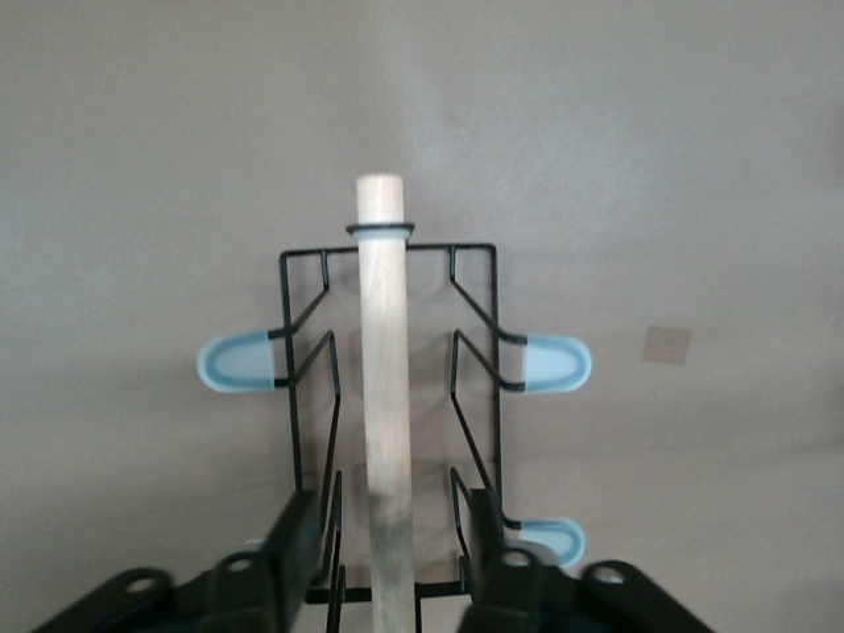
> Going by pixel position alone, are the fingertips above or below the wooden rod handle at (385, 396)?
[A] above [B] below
B
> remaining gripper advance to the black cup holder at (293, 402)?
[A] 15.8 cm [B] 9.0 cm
A
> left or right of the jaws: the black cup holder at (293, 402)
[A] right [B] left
B
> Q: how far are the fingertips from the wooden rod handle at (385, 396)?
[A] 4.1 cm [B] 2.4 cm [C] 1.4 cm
A
